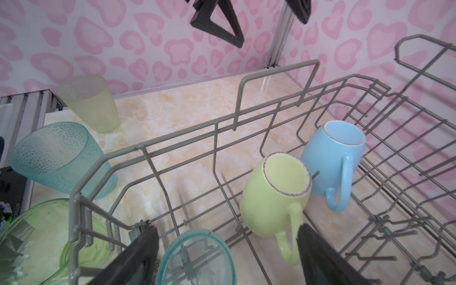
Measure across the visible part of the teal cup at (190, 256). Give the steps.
True span ≈ 5.1 cm
Endpoints: (163, 256), (231, 256)
Apparent span = 231 − 163 = 68 px
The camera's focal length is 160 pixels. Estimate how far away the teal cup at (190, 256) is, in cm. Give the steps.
Distance from the camera = focal length × true span ÷ apparent span = 160 × 5.1 ÷ 68 = 12.0 cm
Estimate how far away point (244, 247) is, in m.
0.26
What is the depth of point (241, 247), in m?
0.26
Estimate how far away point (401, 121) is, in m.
0.38
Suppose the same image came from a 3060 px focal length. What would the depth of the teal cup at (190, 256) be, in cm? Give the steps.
Distance from the camera = focal length × true span ÷ apparent span = 3060 × 5.1 ÷ 68 = 229.5 cm
